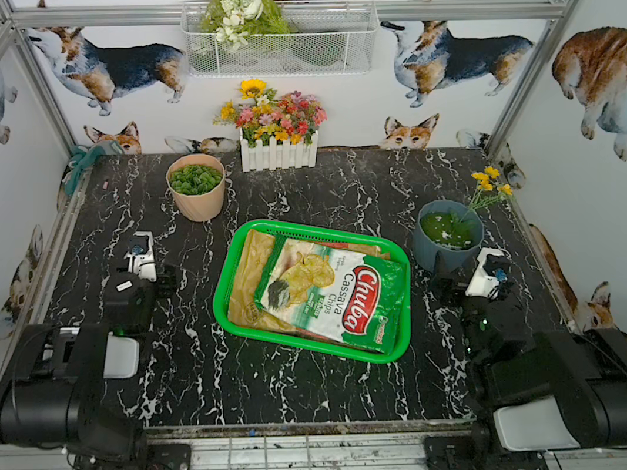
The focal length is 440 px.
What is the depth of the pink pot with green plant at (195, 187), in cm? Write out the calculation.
True size ≈ 16.3 cm
Edges: (195, 154), (195, 220)
Apparent size = 220 − 154 = 66 px
Depth = focal length × true size ÷ apparent size = 440 × 16.3 ÷ 66 = 108.7 cm
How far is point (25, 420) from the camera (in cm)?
43.9
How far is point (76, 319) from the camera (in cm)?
93.6
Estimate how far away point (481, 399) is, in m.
0.69
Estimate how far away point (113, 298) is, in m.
0.70
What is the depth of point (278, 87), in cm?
111.9
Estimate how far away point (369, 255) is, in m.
0.91
